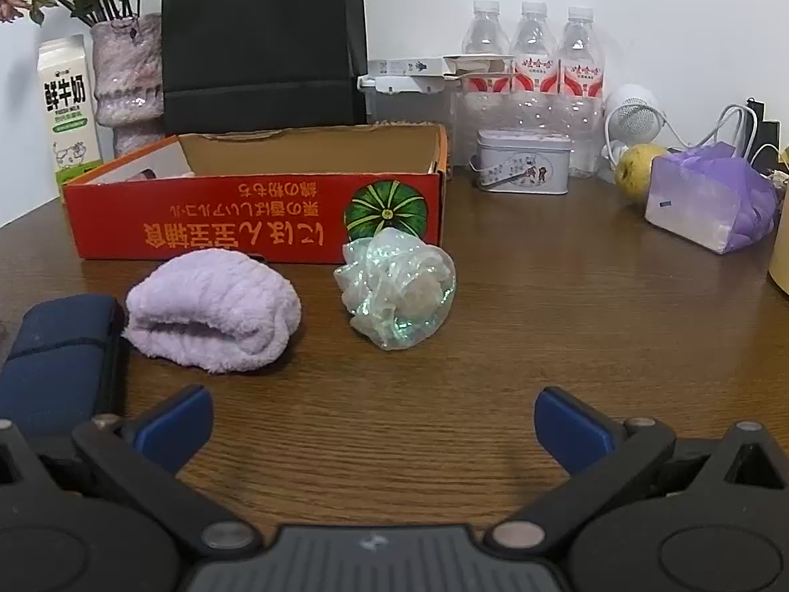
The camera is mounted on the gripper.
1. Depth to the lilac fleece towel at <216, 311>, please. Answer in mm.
The lilac fleece towel at <216, 311> sits about 227 millimeters away.
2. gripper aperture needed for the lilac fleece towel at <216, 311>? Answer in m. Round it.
I'd estimate 0.06 meters.
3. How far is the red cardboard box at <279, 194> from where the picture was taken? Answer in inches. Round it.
It's roughly 14 inches from the lens.
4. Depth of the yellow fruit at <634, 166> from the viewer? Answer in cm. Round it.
It's about 47 centimeters away.
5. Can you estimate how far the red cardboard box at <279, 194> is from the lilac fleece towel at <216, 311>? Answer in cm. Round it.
Roughly 14 centimeters.
